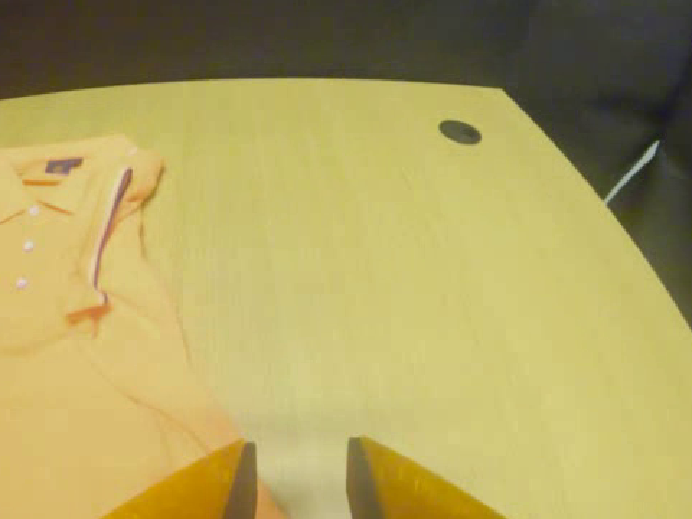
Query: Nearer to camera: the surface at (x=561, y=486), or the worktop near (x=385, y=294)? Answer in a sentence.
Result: Pretty sure it's the surface at (x=561, y=486).
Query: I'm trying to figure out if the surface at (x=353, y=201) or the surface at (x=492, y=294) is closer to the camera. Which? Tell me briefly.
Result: The surface at (x=492, y=294), it seems.
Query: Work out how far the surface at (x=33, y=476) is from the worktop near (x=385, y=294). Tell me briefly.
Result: Best guess: 29.4 centimetres.
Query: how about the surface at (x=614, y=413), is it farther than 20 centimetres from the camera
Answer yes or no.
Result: yes
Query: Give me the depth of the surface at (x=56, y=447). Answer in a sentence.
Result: It's 22.2 centimetres away.
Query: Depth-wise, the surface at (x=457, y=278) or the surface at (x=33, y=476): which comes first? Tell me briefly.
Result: The surface at (x=33, y=476).
